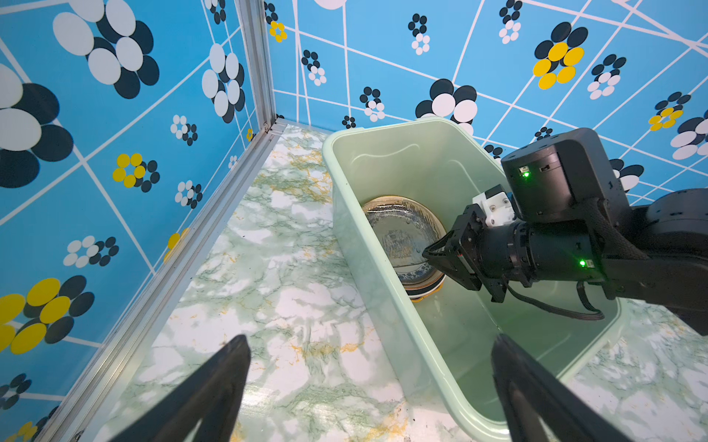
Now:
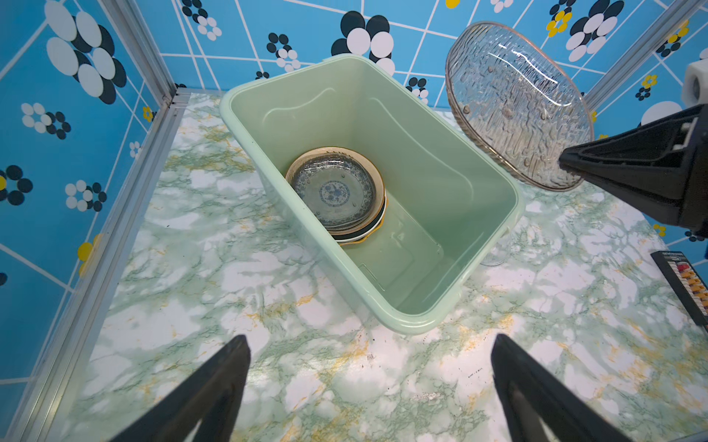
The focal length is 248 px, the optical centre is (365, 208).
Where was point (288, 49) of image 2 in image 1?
[377, 101]
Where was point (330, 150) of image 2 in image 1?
[402, 200]
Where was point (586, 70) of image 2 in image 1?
[694, 171]
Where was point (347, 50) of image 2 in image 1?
[431, 111]
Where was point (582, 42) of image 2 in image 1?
[692, 142]
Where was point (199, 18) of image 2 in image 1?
[312, 67]
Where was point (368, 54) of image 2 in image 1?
[450, 117]
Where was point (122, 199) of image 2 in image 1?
[212, 202]
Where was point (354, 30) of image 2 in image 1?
[442, 95]
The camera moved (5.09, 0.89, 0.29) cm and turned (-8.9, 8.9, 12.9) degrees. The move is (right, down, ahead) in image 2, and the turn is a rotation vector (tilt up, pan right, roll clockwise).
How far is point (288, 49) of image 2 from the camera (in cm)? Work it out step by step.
Same point in image 1: (377, 101)
Lens distortion: small, but non-square pixels can throw off triangulation
Estimated depth ≈ 56.7 cm
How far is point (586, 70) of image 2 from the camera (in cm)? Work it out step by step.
Same point in image 1: (694, 171)
Lens distortion: small, but non-square pixels can throw off triangulation
Estimated depth ≈ 73.1 cm
